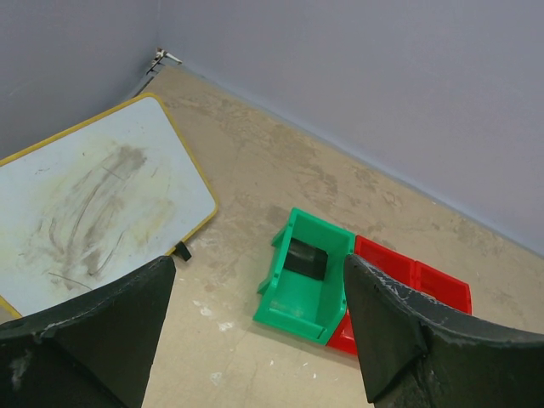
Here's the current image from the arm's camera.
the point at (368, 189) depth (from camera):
738 mm
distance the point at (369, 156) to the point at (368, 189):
92 mm
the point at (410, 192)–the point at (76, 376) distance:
800 mm
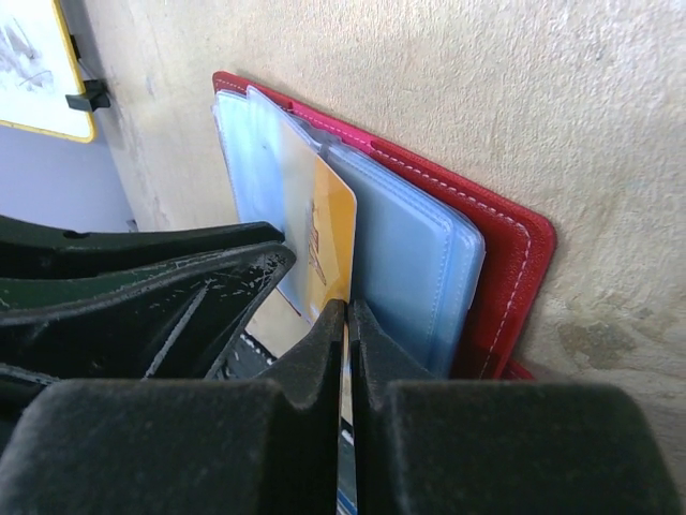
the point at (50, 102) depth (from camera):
442 mm
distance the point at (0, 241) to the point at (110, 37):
286 mm
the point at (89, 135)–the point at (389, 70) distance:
462 mm
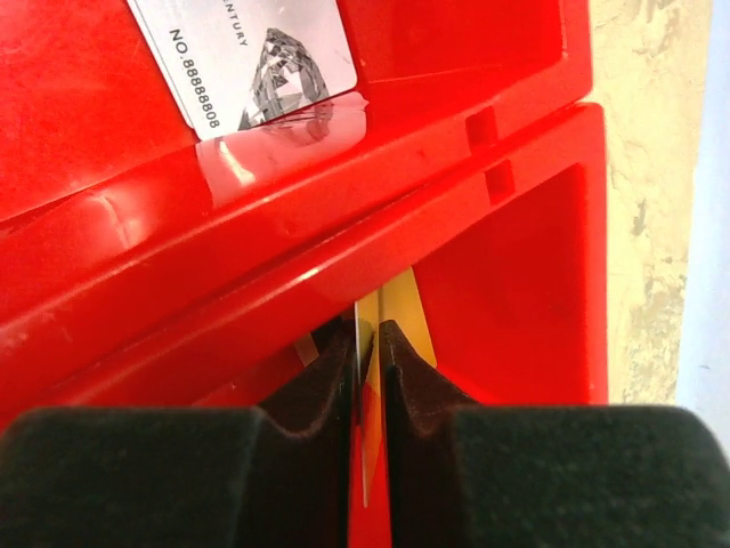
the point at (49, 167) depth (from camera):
106 mm
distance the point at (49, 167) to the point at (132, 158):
18 mm
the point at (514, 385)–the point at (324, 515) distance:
98 mm
